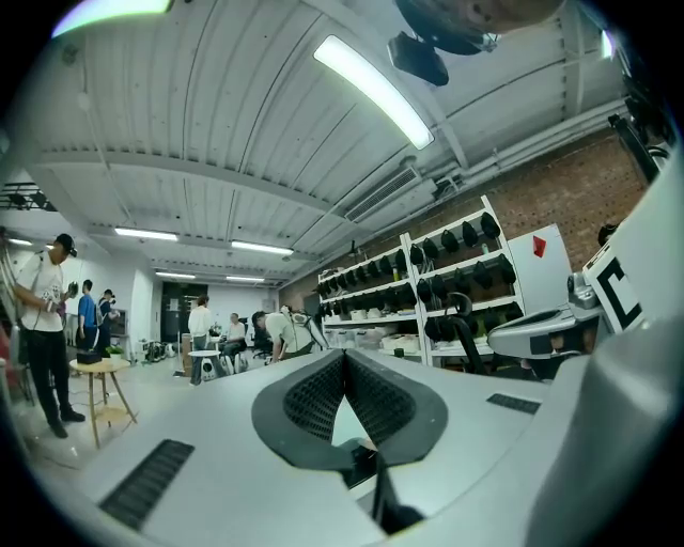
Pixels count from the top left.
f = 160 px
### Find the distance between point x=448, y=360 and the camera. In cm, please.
195.4 cm, roughly.

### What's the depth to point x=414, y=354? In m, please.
Its depth is about 1.767 m.

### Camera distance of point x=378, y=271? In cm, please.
It's roughly 233.9 cm from the lens.

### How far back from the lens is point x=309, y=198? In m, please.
Point x=309, y=198 sits about 2.428 m away.

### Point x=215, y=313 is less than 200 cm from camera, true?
No.

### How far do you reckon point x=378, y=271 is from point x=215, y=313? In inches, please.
I'd say 221.8 in.

